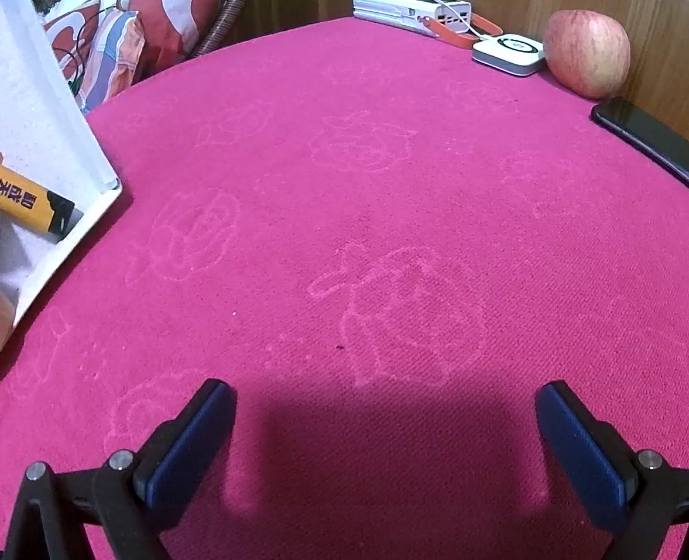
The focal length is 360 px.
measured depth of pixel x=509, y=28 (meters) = 0.307
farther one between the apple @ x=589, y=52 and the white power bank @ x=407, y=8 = white power bank
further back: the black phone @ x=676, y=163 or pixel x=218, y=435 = black phone @ x=676, y=163
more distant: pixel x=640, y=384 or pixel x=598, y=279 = pixel x=598, y=279
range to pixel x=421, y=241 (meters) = 0.150
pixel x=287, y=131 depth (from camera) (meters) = 0.213
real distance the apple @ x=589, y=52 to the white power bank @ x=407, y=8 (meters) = 0.220
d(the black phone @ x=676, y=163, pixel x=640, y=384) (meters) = 0.183
